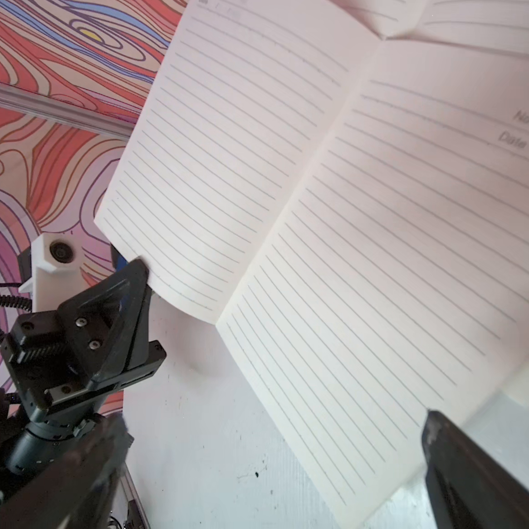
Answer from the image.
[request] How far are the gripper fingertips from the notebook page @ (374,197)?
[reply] Around 13.0cm to the notebook page @ (374,197).
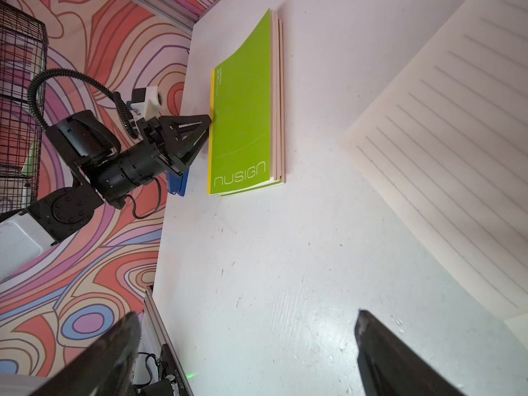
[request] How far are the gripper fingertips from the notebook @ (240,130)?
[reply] Around 26.3cm to the notebook @ (240,130).
